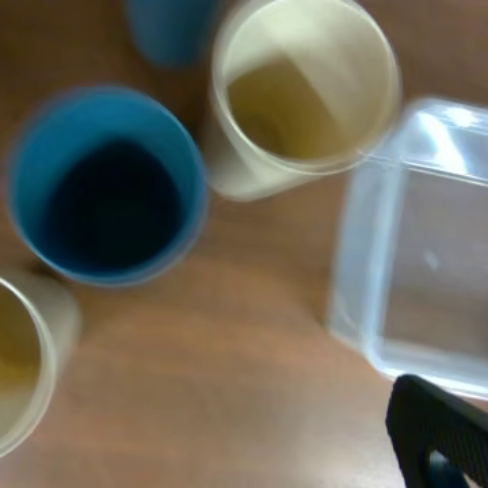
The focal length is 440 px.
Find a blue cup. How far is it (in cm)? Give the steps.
Pixel: (171, 22)
Opposite edges: (132, 33), (210, 33)
Apparent span = 210 − 132 = 78 px
Real span ≈ 6.8 cm
Distance from the camera = focal length × real span / apparent span = 440 × 6.8 / 78 = 38.4 cm
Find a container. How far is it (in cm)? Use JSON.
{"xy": [472, 307], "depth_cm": 39.1}
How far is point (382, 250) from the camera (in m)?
0.387
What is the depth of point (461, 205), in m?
0.394
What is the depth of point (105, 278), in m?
0.209
